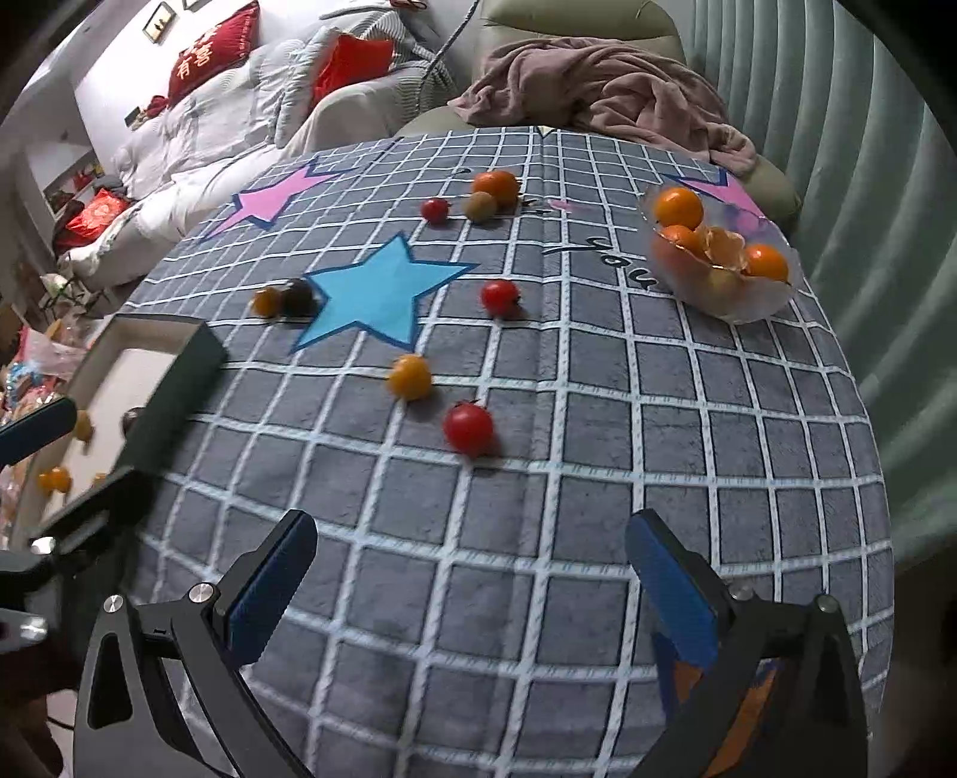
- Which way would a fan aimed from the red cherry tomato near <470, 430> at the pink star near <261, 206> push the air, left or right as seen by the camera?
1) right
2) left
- 2
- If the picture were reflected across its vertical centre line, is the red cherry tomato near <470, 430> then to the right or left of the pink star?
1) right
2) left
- 2
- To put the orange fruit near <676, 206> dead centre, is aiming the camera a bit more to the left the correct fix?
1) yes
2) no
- 2
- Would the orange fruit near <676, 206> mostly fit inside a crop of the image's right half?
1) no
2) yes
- 2
